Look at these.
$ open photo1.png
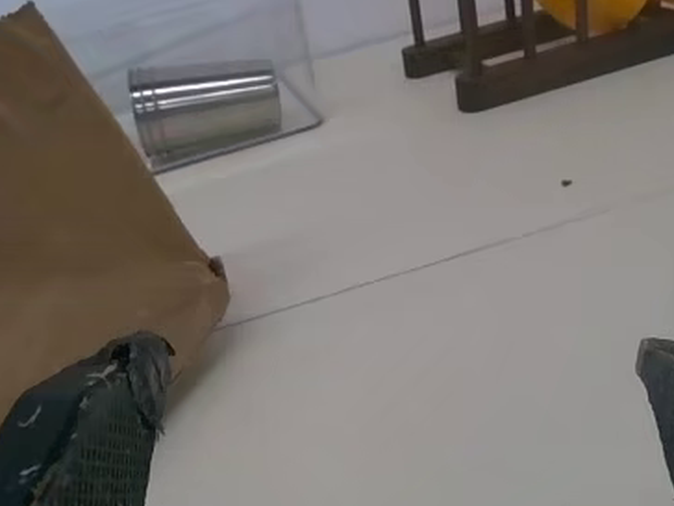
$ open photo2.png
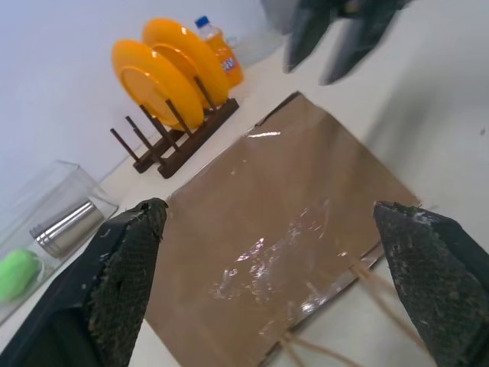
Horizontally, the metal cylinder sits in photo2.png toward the left.
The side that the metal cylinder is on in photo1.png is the left.
